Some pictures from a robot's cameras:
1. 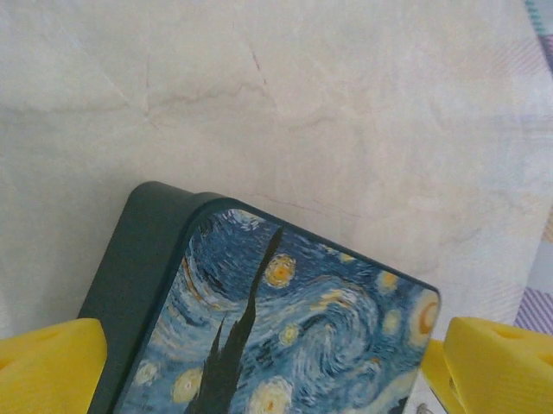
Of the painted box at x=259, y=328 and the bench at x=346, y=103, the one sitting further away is the bench.
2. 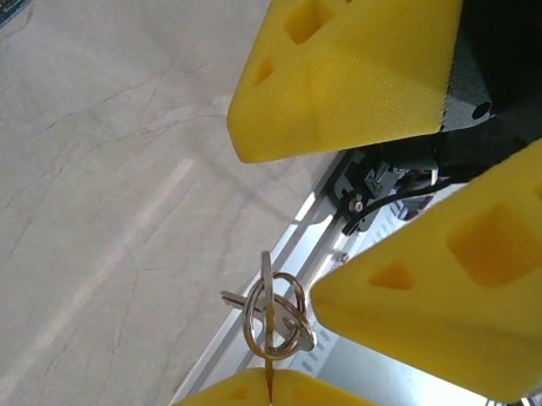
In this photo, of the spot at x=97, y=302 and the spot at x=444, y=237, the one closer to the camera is the spot at x=444, y=237.
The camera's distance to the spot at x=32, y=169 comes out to 265 millimeters.
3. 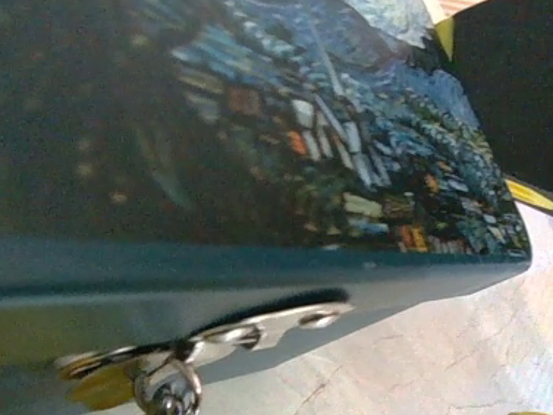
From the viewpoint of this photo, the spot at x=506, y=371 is 286 millimeters away.
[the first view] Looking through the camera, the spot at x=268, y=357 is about 125 millimeters away.
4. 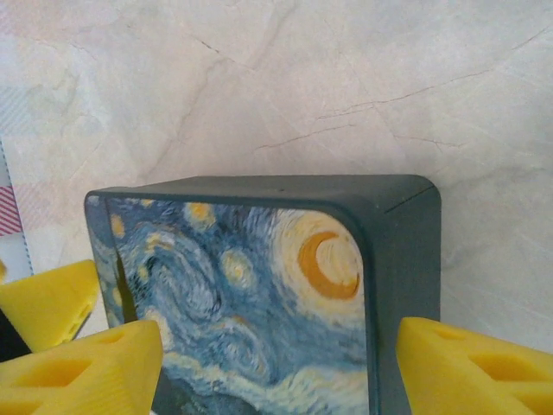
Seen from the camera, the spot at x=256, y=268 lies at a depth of 113 millimeters.
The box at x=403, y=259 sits 106 millimeters from the camera.
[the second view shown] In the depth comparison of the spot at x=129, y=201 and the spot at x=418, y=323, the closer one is the spot at x=418, y=323.
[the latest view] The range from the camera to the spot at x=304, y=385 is 110 millimeters.
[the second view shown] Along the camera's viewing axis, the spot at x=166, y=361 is 330 millimeters out.
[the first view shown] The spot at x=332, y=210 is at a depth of 242 millimeters.
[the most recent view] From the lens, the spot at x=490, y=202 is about 132 millimeters away.
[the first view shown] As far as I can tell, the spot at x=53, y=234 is 143 millimeters from the camera.
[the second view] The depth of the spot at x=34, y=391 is 273 millimeters.
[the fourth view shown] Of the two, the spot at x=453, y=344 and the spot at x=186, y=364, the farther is the spot at x=186, y=364.
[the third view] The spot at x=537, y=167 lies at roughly 134 millimeters from the camera.
